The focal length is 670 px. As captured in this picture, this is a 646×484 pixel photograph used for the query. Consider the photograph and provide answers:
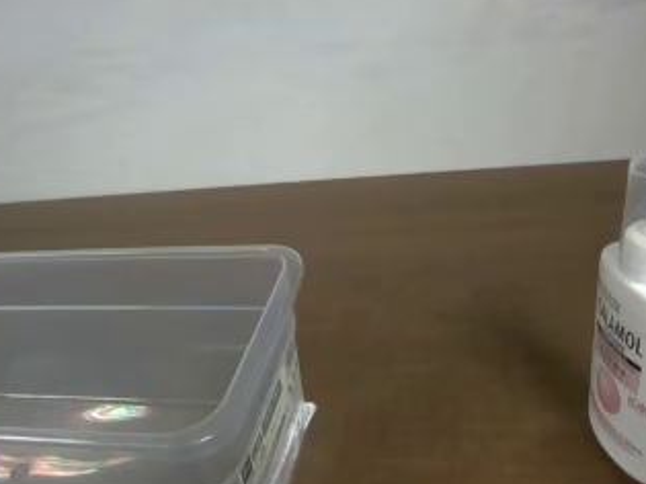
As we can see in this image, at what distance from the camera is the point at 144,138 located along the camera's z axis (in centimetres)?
66.6

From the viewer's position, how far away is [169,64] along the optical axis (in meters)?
0.625

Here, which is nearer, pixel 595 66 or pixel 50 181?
pixel 595 66

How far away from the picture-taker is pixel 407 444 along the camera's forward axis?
0.329 m

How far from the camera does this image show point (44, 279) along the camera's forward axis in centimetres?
33.8

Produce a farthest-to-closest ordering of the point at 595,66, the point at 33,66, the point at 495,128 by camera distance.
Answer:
1. the point at 33,66
2. the point at 495,128
3. the point at 595,66

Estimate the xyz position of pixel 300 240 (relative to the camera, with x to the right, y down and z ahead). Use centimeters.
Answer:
(-1.8, -0.1, 52.9)

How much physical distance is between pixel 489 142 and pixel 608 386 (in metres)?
0.362

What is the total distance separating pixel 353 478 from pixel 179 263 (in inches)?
5.20

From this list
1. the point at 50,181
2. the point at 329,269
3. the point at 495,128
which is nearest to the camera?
the point at 329,269

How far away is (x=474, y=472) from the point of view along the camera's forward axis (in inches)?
12.09

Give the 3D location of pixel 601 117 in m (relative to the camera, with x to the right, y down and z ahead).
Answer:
(0.240, -0.107, 0.586)

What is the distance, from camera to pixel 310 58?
1.970 ft

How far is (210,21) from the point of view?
59.9 cm

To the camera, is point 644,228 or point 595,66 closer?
point 644,228

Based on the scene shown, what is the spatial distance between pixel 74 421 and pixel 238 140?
1.145 feet

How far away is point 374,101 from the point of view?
0.612 m

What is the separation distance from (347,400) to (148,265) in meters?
0.129

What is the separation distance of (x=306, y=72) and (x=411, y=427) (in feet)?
1.223

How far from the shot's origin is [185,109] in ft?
2.115

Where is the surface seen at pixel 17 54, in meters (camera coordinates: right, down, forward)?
(-0.301, -0.185, 0.643)

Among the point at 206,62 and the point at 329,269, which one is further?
the point at 206,62

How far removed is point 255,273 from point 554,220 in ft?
0.924
